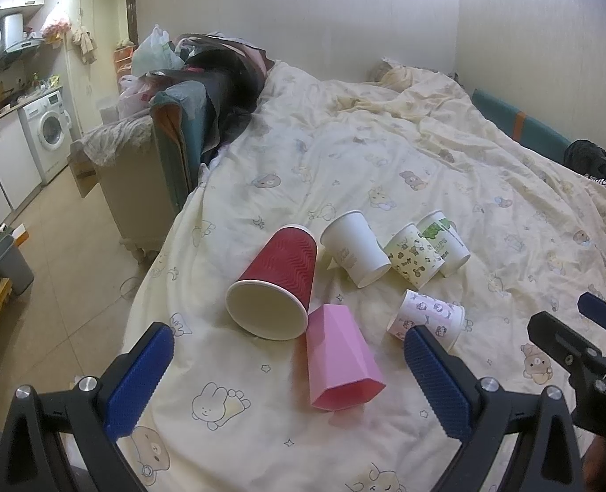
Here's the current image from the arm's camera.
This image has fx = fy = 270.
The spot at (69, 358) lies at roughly 654 mm from the camera.
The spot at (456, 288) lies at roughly 350 mm from the camera.
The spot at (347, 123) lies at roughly 870 mm from the camera.
